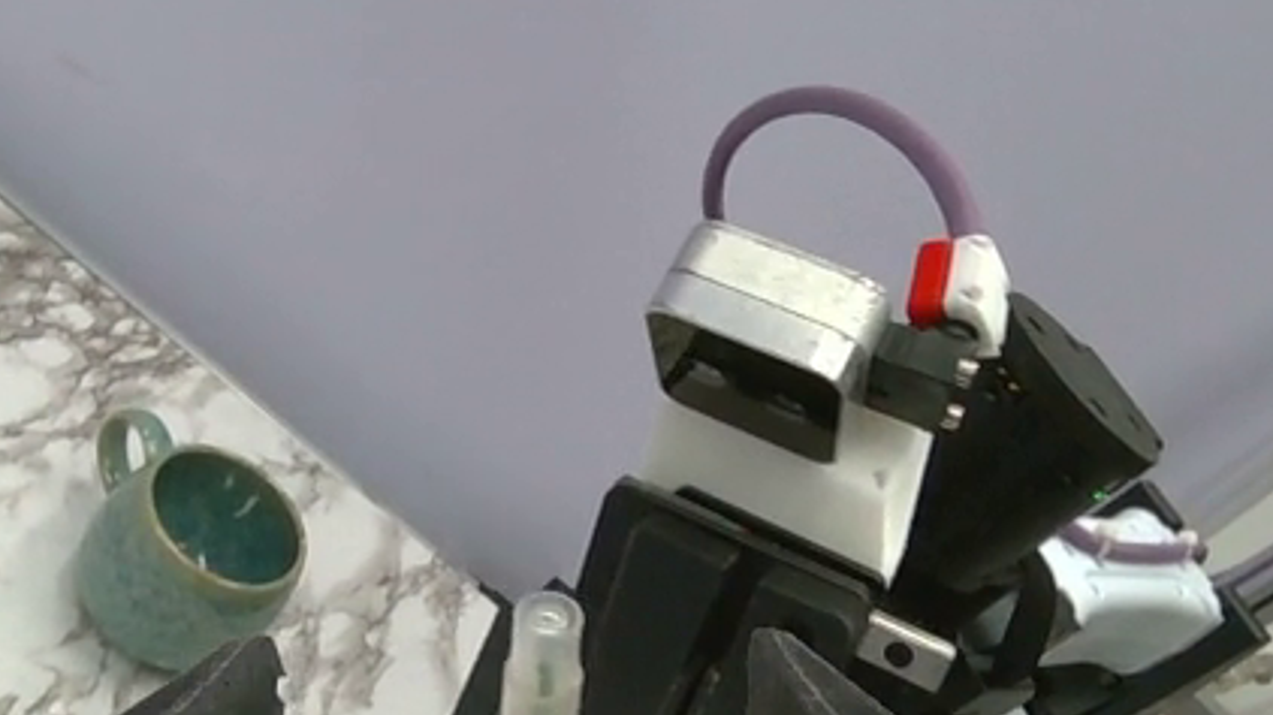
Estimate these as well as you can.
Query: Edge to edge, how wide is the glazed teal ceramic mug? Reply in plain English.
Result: It's about 100 millimeters across.
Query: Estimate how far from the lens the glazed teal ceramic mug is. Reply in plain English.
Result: 574 millimeters.
